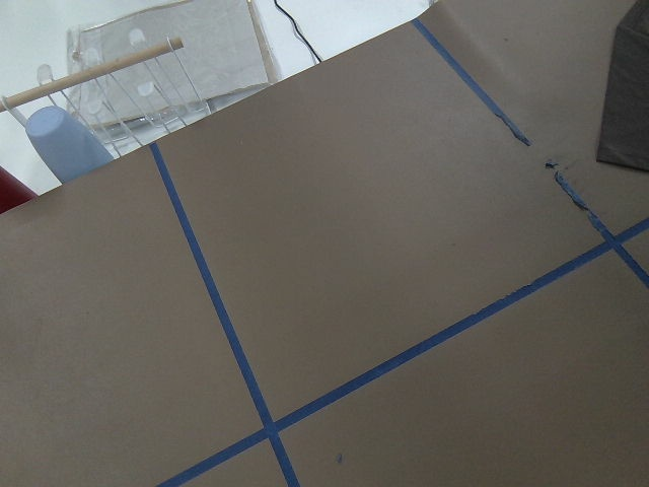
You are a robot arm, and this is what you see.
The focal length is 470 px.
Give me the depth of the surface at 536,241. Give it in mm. 507 millimeters from the camera.
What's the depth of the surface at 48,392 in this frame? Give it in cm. Approximately 50.4 centimeters.
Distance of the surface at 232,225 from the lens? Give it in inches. Around 22.1 inches.
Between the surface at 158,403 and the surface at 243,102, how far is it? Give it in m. Roughly 0.392 meters.
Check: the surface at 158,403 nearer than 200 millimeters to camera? No
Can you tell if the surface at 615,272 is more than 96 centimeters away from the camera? No
